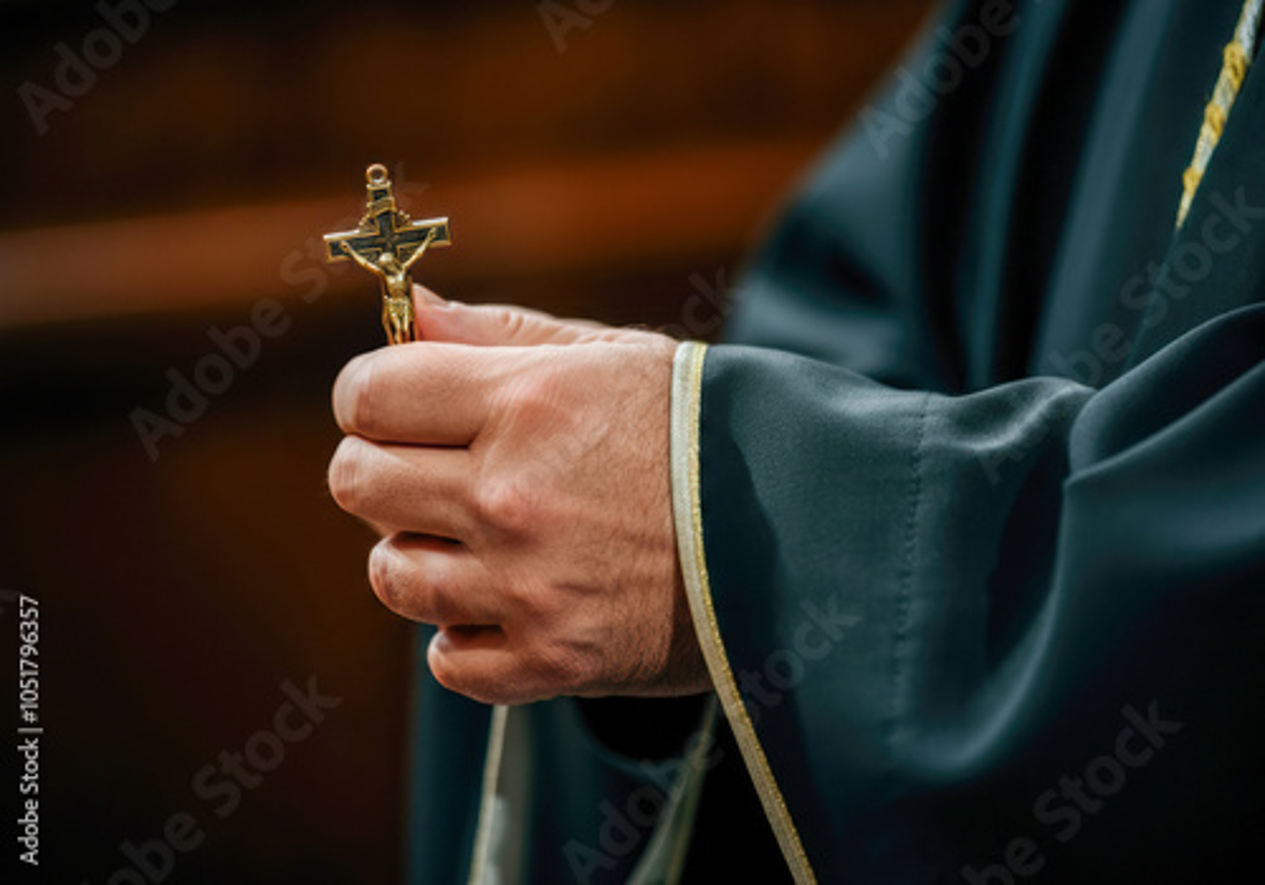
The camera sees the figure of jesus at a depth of 46.8 cm.
